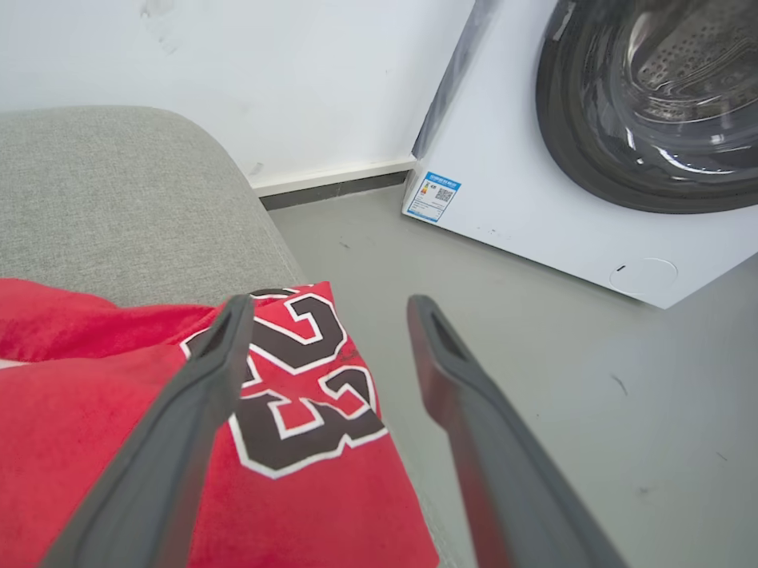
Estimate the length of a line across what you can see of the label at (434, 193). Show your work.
Physical size ≈ 10.0 cm
Opposite edges: (420, 216), (445, 178)
Size in pixels = √((445 − 420)² + (216 − 178)²) = 45 px
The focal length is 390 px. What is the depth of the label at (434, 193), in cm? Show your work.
Distance from the camera = focal length × physical size / size in pixels = 390 × 10.0 / 45 = 86.7 cm
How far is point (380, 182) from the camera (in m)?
0.91
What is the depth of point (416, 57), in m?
0.68
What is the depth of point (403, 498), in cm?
16.2
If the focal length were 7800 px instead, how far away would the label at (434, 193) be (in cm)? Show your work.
Distance from the camera = focal length × physical size / size in pixels = 7800 × 10.0 / 45 = 1733.3 cm
